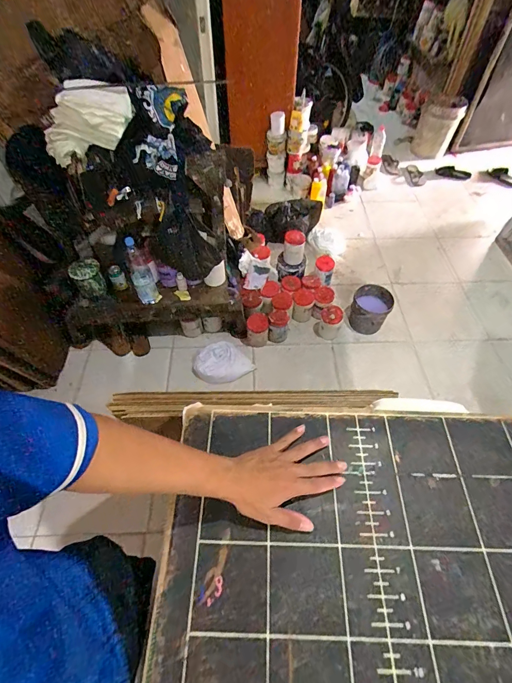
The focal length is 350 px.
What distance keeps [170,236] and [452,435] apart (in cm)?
126.8

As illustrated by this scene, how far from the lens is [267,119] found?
2396 mm

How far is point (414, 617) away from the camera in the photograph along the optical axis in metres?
0.462

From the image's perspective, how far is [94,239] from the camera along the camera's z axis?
1.811 meters

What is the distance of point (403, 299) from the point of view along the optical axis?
79.45 inches

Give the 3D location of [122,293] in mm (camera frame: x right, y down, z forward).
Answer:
(-608, -221, 1607)

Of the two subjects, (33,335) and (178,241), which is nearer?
(178,241)

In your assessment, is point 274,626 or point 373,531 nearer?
point 274,626

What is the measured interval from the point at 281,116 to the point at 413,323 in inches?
64.69

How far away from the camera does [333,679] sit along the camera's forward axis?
429 mm

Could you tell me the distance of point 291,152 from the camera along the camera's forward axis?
2.379 meters

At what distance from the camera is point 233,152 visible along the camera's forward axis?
1.560 meters

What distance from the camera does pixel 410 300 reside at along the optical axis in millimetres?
2014

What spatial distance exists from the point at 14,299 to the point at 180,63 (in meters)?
1.200

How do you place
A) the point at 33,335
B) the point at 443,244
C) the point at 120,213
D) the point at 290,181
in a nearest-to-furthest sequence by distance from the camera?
the point at 120,213, the point at 33,335, the point at 443,244, the point at 290,181

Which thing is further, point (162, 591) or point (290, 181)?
point (290, 181)

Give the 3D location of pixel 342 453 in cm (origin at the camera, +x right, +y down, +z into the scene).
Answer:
(14.1, 18.1, 58.1)

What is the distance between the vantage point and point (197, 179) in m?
1.336

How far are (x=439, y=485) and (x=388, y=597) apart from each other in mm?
176

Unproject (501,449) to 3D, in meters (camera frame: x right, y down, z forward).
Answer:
(0.405, 0.176, 0.586)

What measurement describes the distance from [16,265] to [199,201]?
0.854 metres

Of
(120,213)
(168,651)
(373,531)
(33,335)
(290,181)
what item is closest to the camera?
(168,651)

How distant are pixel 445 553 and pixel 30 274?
5.578ft
